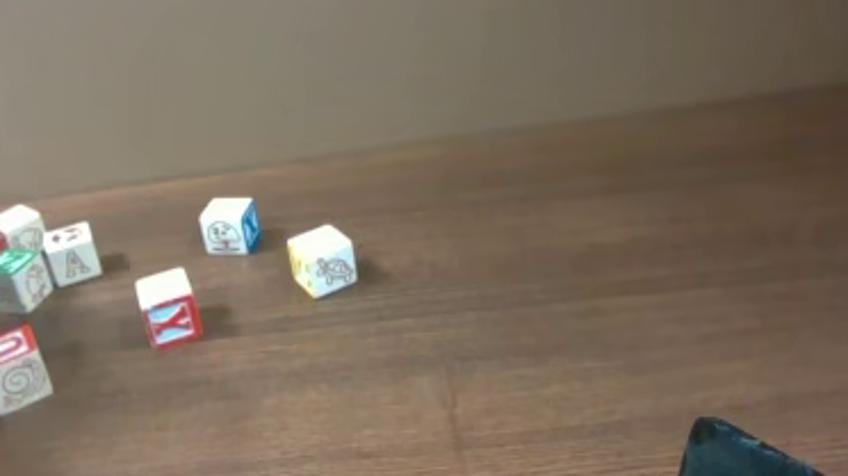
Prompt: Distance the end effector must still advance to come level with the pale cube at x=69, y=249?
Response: The pale cube at x=69, y=249: 36.0 cm.

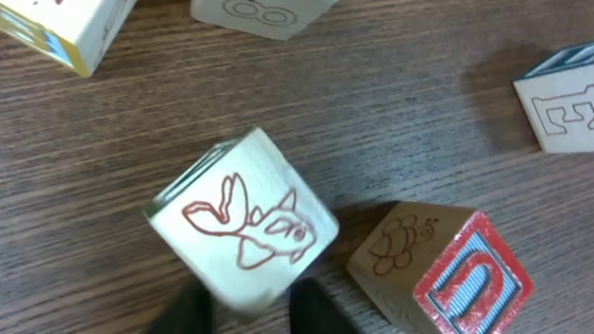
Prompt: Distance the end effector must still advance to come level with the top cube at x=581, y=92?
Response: The top cube at x=581, y=92: 5.6 cm.

